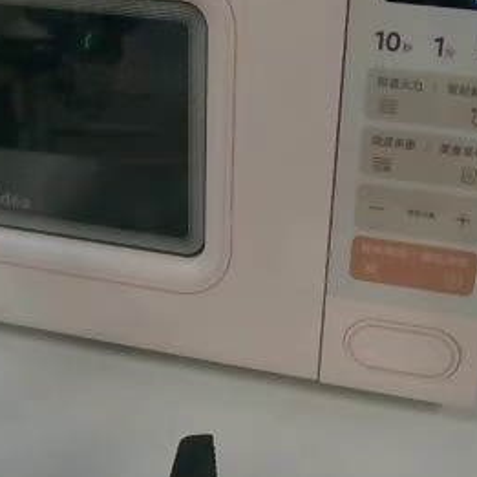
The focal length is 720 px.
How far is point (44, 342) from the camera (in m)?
0.409
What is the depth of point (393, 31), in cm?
30.2
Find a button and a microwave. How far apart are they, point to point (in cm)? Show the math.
Button: at (401, 348), depth ≈ 35.6 cm
Microwave: at (152, 92), depth ≈ 34.2 cm
Gap in the image plane ≈ 17.2 cm
Depth gap = 35.6 - 34.2 = 1.4 cm
Straight-line distance = sqrt(gap in the image plane^2 + depth gap^2) = sqrt(17.2^2 + 1.4^2) = 17.3 cm
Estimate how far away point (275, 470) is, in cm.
33.3
